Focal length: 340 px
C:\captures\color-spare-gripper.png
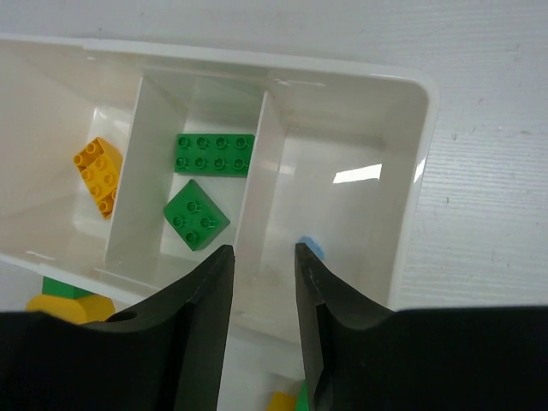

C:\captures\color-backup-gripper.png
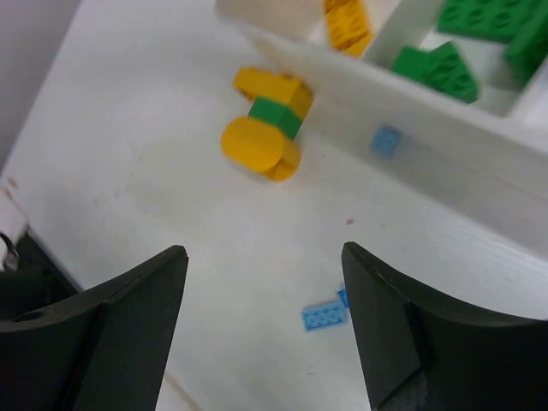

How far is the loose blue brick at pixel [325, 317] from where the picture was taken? The loose blue brick at pixel [325, 317] has a depth from the camera of 0.246 m.
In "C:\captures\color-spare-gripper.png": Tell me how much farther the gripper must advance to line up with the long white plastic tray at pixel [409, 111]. The approach depth from the fingertips to the long white plastic tray at pixel [409, 111] is about 0.064 m.
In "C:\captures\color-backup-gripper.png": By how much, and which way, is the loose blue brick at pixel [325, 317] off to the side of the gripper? The side-to-side move that centers the gripper on the loose blue brick at pixel [325, 317] is 0.042 m right.
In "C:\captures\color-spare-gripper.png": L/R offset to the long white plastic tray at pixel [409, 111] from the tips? Centering the tool tip on the long white plastic tray at pixel [409, 111] calls for a sideways translation of 0.073 m right.
